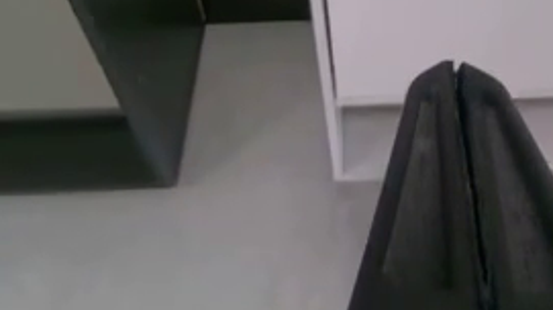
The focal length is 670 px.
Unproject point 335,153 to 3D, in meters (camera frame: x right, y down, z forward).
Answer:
(0.062, -0.001, 0.662)

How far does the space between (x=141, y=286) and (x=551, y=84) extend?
43.1 cm

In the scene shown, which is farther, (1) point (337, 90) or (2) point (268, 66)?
(2) point (268, 66)

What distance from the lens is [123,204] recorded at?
733 mm

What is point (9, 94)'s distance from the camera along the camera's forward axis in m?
0.62

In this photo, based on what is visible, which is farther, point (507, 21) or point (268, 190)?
point (268, 190)

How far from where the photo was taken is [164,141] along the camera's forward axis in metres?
0.70

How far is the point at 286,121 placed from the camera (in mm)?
763

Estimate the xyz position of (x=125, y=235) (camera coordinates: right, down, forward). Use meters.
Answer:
(-0.145, 0.080, 0.710)

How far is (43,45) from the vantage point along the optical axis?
0.57 meters

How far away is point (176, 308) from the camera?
0.66 metres

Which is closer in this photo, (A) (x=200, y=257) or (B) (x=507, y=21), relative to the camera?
(B) (x=507, y=21)

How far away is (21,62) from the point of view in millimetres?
586

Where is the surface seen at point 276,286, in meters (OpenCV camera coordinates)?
(0.004, 0.125, 0.653)

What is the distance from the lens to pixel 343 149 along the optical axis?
0.70 meters

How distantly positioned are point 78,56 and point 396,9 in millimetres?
263

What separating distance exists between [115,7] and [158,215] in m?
0.23

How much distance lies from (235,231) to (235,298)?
0.236ft

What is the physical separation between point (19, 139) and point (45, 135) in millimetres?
28

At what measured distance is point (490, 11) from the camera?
0.50 metres

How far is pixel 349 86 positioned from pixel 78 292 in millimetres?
329
